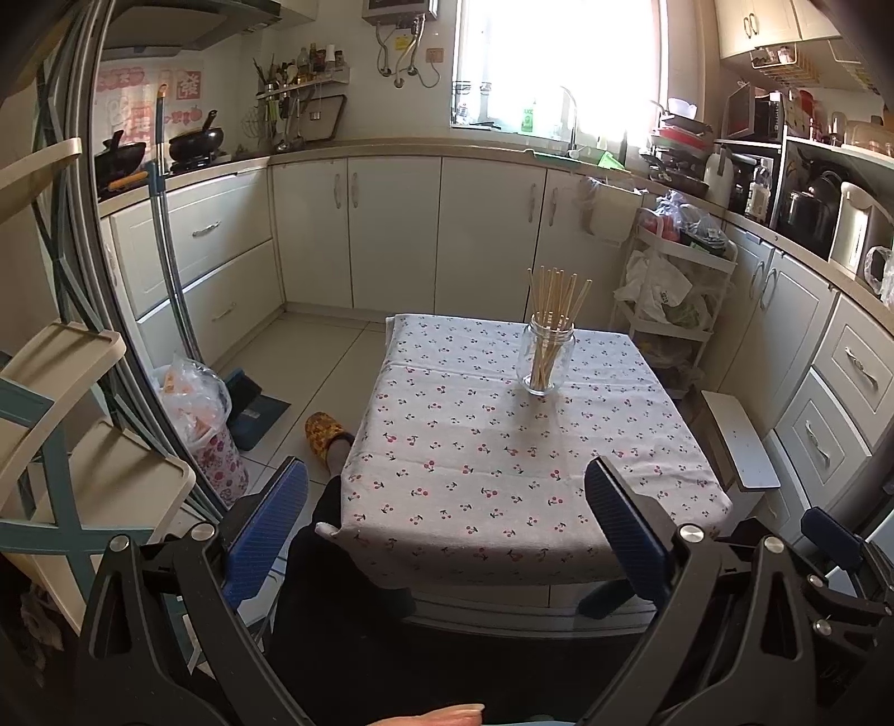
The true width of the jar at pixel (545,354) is 8.3 cm.
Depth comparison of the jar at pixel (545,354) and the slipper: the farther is the slipper.
